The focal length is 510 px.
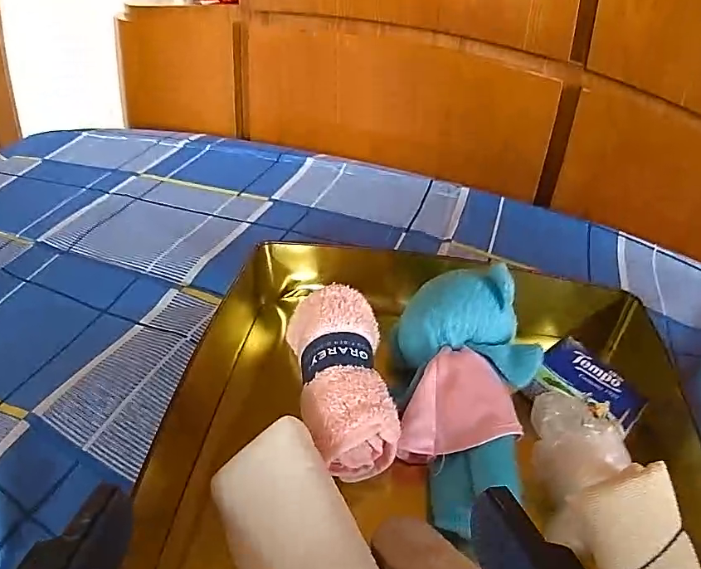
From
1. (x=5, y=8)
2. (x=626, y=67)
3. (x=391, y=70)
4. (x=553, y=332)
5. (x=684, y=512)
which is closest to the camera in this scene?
(x=684, y=512)

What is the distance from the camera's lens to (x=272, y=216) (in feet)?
1.517

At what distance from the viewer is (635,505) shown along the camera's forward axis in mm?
174

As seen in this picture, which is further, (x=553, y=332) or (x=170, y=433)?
(x=553, y=332)

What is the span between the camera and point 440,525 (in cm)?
21.5

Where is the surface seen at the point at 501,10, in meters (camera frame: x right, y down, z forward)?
(0.156, -0.280, 0.448)

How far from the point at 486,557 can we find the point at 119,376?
257mm

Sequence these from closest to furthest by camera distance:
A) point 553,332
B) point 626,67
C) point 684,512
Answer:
point 684,512 < point 553,332 < point 626,67

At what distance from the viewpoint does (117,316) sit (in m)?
0.337

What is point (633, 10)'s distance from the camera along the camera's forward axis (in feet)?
1.289

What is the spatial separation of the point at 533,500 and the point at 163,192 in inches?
17.15

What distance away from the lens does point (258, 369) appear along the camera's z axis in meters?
0.308

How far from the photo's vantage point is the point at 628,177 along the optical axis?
19.17 inches

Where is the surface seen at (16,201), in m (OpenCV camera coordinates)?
(-0.368, -0.105, 0.477)

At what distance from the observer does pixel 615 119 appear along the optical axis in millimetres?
463

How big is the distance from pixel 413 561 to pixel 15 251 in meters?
0.421

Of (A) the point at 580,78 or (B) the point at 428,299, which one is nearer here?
(B) the point at 428,299

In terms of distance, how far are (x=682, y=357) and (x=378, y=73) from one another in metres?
0.416

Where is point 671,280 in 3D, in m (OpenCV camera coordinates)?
(0.324, -0.014, 0.441)

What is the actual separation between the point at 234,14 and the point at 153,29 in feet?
0.525

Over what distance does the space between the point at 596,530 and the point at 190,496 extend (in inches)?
7.61

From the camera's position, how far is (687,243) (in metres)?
0.491

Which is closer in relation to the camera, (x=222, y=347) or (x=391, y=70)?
(x=222, y=347)
